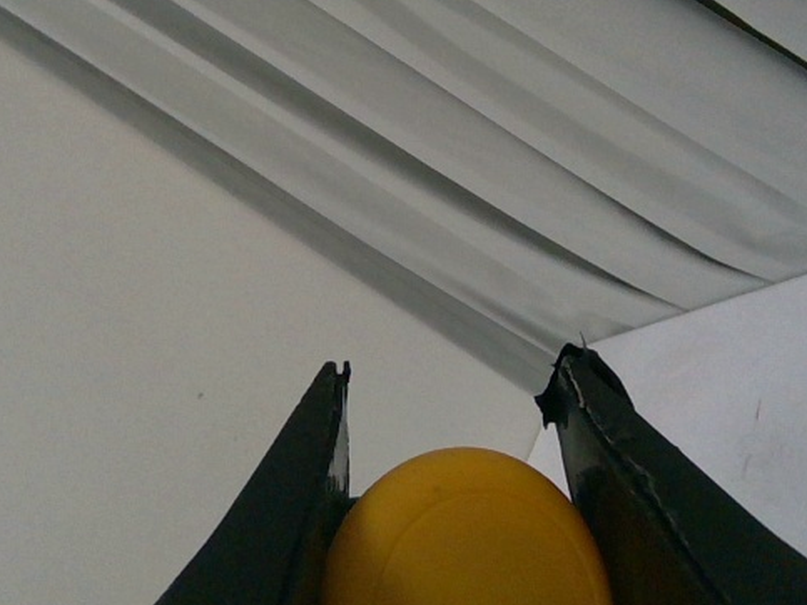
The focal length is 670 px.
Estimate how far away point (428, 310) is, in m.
0.924
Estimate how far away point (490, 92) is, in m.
0.567
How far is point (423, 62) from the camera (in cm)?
57.0
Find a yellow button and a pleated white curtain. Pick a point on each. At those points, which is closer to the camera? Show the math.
Yellow button: pixel (465, 533), depth ≈ 7.6 cm
Pleated white curtain: pixel (535, 66), depth ≈ 51.9 cm
Comparison: 7.6 < 51.9
Closer: yellow button
